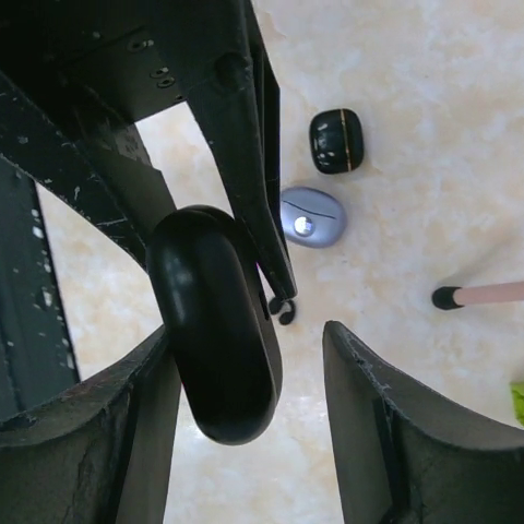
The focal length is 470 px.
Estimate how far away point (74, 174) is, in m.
0.12
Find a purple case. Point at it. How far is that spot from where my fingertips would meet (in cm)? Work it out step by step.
Where the fingertips would meet: at (255, 330), depth ~ 14.9 cm
Purple case: at (312, 216), depth ~ 38.8 cm
Ahead = object depth - fingertip depth = 38.8 - 14.9 = 23.9 cm
Right of the fingertips ~ 4.1 cm
Down from the fingertips ~ -6.0 cm
Total distance = sqrt(ahead**2 + right**2 + down**2) = sqrt(23.9**2 + 4.1**2 + (-6.0)**2) = 25.0 cm
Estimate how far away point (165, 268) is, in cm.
12.2
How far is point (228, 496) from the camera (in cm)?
43.0
